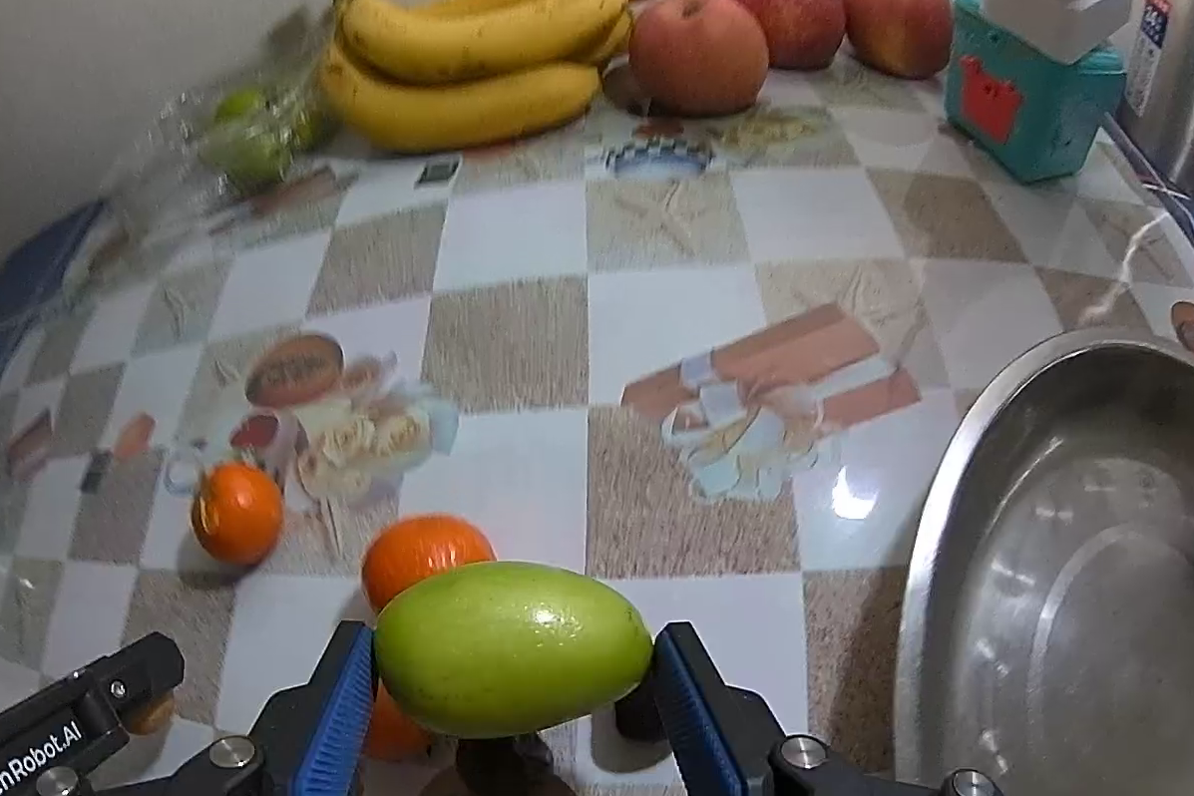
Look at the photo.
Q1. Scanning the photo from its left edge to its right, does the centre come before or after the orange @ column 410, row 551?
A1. After

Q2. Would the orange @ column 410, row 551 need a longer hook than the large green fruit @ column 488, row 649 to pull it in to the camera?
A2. Yes

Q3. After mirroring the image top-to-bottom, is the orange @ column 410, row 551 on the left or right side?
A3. Left

